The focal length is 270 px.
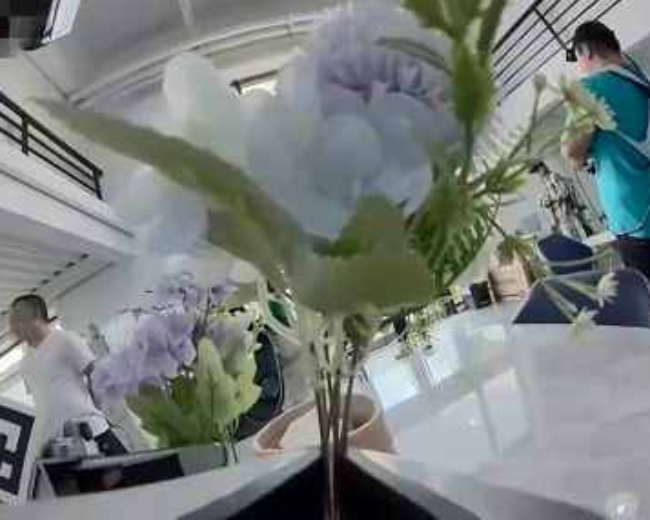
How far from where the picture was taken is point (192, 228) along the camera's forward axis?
8.7 centimetres

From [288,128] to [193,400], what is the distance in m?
0.191

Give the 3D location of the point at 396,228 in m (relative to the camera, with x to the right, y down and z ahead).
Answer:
(0.021, -0.010, 0.082)

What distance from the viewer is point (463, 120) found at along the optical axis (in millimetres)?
90

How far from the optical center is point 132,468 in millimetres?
123

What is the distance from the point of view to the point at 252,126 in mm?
84

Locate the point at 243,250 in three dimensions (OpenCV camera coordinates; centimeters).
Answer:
(-2.7, -0.4, 8.9)

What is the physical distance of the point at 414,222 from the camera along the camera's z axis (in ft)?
0.314

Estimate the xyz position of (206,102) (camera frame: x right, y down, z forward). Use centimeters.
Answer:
(-3.8, -5.3, 8.4)

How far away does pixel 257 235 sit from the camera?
0.283 ft

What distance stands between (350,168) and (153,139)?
63 millimetres

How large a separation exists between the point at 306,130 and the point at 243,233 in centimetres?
3.8

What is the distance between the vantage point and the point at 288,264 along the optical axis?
0.286 feet

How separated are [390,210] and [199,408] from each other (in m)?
0.193

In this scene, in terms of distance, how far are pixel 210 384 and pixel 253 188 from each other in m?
0.165

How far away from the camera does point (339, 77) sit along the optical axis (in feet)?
0.285

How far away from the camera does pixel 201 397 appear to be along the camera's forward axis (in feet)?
0.587
